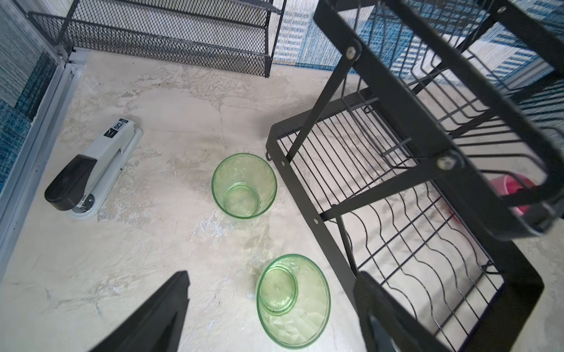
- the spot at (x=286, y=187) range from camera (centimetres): 35
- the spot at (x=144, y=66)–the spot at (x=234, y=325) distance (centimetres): 47
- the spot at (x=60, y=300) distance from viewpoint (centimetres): 24
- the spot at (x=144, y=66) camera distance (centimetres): 40
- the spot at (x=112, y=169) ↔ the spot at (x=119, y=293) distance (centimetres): 16
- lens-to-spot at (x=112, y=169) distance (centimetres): 30
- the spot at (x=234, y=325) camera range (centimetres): 27
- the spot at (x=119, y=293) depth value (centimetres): 26
